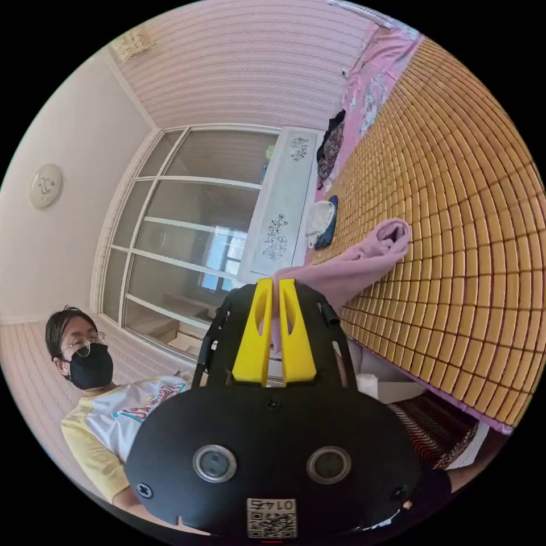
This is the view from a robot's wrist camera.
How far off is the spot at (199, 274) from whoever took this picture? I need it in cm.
The camera is 166.6 cm from the spot at (199, 274).
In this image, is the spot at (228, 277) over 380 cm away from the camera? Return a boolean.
False
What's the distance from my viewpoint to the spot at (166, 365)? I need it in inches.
About 59.0 in.
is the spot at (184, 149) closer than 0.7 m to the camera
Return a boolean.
False
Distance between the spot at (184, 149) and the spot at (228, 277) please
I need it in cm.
Looks like 201.9 cm.
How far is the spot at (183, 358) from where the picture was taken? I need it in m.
Somewhere near 1.605 m.
